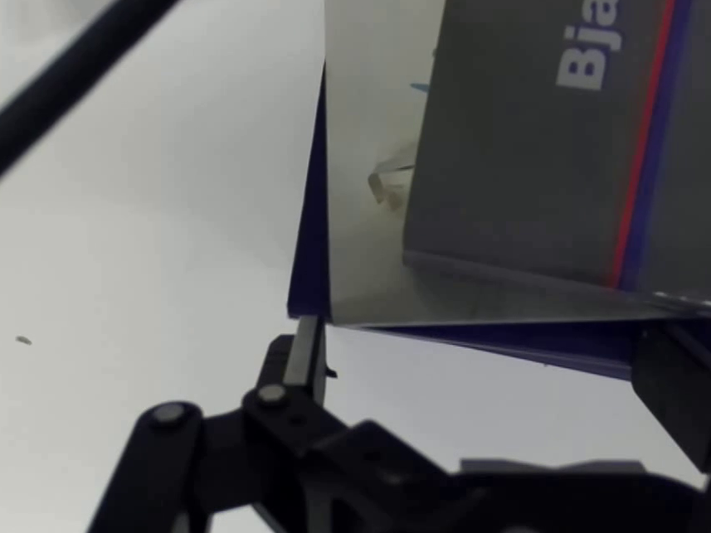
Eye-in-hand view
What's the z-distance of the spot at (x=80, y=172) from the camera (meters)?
approx. 0.246 m
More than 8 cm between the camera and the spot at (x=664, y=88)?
yes
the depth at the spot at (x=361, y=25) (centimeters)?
approx. 15.2 cm
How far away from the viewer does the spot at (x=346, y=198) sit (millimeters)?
approx. 151 mm
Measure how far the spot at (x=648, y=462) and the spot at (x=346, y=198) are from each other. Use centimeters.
approx. 14.7 cm
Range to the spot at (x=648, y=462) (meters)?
approx. 0.200 m
